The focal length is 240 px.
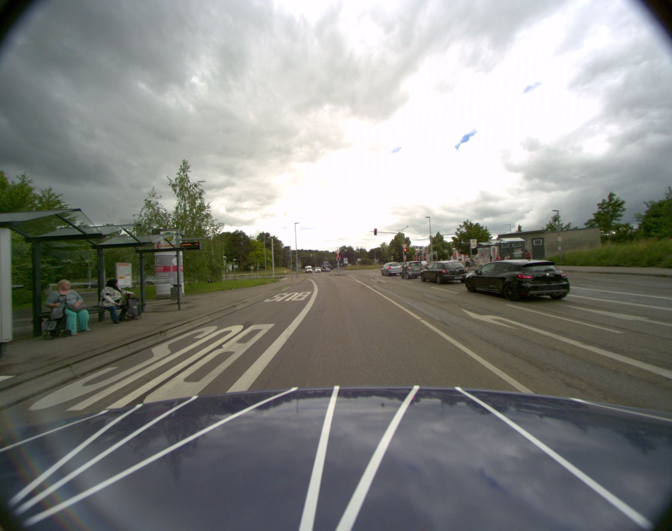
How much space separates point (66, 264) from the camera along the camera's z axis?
22.4 metres

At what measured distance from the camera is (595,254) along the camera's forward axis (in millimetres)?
18509

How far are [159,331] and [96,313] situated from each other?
216cm

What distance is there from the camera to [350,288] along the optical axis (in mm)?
17064

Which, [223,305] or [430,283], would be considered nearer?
[223,305]

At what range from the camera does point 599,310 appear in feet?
22.4

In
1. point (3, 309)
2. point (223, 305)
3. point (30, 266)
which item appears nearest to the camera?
point (3, 309)

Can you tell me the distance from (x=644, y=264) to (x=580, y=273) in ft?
11.5

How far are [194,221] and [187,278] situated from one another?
14.5 ft

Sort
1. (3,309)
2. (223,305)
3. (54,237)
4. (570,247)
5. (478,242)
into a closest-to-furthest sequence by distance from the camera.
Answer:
(3,309) < (54,237) < (223,305) < (570,247) < (478,242)

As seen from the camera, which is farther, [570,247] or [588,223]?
[588,223]

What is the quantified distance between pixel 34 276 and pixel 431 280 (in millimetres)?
17035

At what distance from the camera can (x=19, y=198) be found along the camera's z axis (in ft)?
66.3

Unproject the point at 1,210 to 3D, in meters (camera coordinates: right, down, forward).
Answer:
(-24.27, -4.17, 17.04)

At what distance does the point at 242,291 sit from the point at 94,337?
1209cm

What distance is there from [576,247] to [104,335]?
121 feet

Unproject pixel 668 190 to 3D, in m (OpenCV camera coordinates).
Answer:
(27.15, -6.37, 19.33)

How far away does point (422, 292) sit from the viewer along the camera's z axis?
12.6 meters

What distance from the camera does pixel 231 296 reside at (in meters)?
14.6

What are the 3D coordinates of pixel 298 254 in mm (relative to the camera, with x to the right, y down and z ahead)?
(-5648, -1996, 34522)

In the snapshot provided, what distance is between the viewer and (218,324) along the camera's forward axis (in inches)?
302

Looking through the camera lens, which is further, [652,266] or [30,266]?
[652,266]

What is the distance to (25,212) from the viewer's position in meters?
17.3
